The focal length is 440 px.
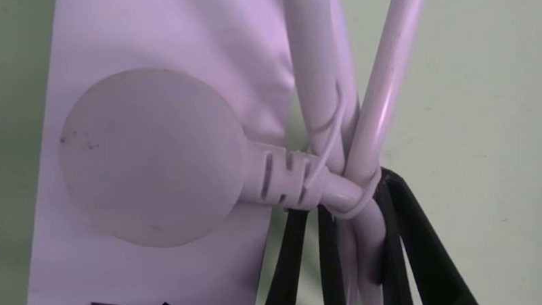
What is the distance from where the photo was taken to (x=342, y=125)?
121mm

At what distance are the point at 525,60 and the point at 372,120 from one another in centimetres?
7.6

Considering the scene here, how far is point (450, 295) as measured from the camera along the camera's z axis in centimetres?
9.9

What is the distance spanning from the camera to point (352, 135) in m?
0.126

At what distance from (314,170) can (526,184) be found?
0.325 feet

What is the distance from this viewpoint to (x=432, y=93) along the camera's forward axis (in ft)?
0.479

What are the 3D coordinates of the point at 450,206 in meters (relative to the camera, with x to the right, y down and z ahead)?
(0.066, 0.020, 0.153)

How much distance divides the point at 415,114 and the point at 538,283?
0.096 meters

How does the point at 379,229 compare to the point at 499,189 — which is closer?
the point at 379,229

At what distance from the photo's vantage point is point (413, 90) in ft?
0.472

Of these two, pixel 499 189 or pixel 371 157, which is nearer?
pixel 371 157

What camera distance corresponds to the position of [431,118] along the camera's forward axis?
0.482 ft

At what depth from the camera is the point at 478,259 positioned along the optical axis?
0.159 meters

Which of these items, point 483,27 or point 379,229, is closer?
point 379,229

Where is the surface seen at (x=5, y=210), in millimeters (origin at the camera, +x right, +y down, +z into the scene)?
(-68, 15, 117)

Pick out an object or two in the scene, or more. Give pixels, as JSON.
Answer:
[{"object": "bundled white cord", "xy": [368, 242]}, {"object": "round plug", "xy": [149, 157]}]

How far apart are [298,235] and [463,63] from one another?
83mm

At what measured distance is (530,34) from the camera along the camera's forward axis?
0.505 ft
